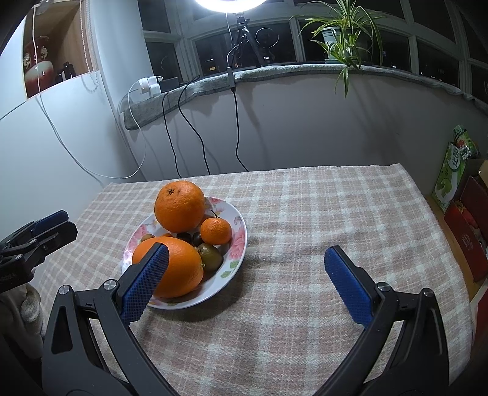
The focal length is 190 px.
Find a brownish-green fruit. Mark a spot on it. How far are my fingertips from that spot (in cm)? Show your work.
Where the fingertips would meet: at (247, 244), depth ~ 12.9 cm
Brownish-green fruit: at (212, 259), depth ~ 19.8 cm
Forward = object depth - fingertip depth = 19.8 - 12.9 = 6.9 cm
Right of the fingertips ~ -3.8 cm
Down from the fingertips ~ 3.7 cm
Distance = sqrt(forward**2 + right**2 + down**2) = sqrt(6.9**2 + (-3.8)**2 + 3.7**2) = 8.7 cm
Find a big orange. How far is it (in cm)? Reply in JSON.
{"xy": [180, 201], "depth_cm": 22.6}
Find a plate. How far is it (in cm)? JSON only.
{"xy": [210, 285], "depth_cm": 17.6}
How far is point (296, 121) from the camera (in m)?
0.463
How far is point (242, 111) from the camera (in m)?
0.472
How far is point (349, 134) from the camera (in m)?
0.451
